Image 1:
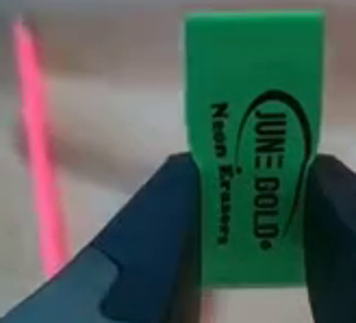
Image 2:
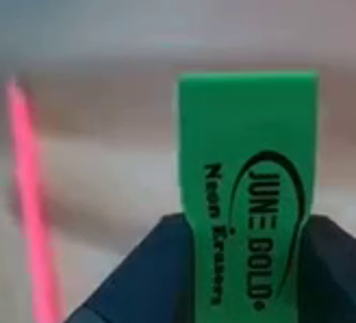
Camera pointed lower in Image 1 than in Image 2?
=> yes
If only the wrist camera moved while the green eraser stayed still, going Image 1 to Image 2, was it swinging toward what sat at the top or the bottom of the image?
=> the top
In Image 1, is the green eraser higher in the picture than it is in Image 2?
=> yes
